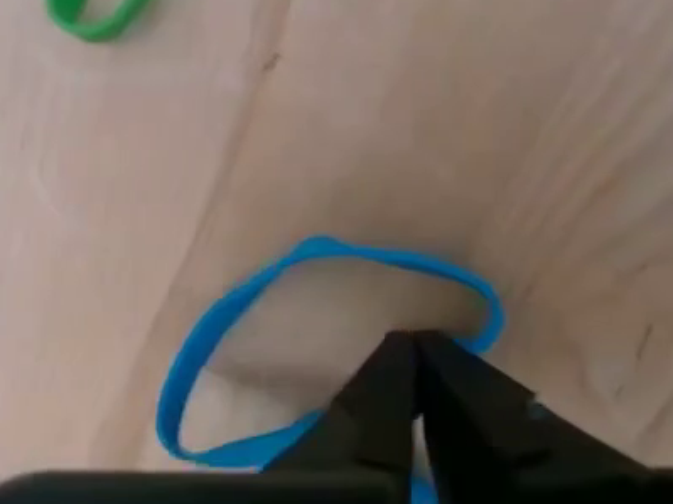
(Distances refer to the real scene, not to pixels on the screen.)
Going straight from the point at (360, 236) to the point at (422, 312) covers 0.018 m.
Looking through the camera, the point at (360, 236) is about 0.099 m away.
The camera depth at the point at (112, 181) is 0.105 m.
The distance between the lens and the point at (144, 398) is 0.120 m.
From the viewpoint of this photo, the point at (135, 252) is 0.109 m away.
